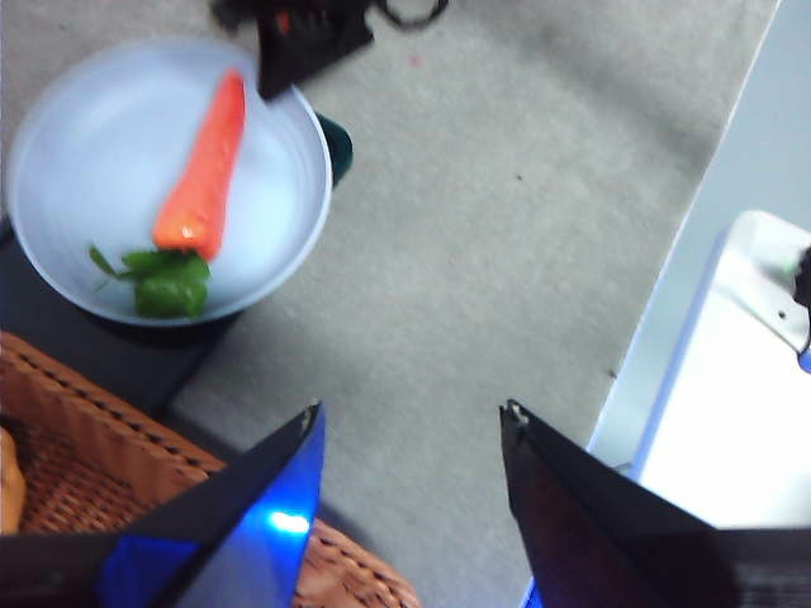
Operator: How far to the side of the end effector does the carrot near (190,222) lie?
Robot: Left 13.8 centimeters
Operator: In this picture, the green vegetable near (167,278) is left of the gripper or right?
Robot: Left
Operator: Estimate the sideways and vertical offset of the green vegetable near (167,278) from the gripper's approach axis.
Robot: Left 15.6 centimeters, then down 4.0 centimeters
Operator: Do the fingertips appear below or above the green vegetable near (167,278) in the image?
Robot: Below
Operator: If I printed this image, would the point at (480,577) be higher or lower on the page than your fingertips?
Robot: Lower
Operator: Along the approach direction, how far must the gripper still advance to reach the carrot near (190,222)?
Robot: Approximately 23.6 centimeters
